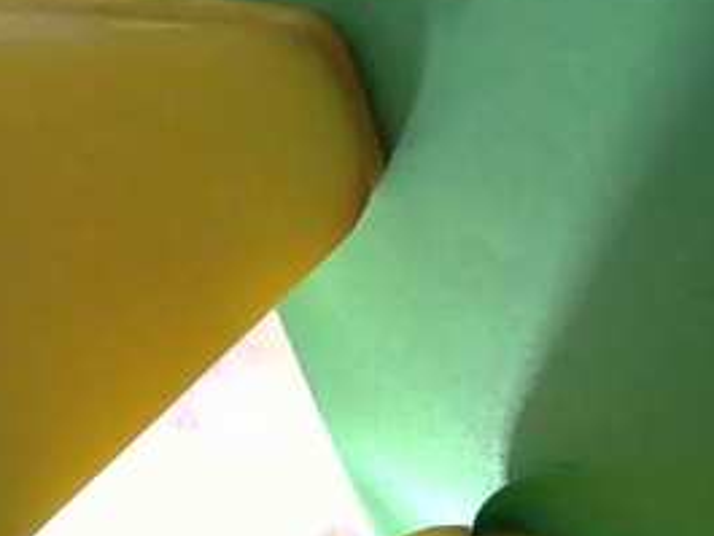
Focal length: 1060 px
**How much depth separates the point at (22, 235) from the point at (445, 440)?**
3.2 centimeters

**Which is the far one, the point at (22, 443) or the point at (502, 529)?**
The point at (502, 529)

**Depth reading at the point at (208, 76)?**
7.1 centimeters

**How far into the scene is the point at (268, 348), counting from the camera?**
12.4 centimeters

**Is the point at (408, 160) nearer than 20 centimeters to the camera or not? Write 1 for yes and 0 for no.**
1

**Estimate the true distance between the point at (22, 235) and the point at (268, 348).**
6.1 centimeters

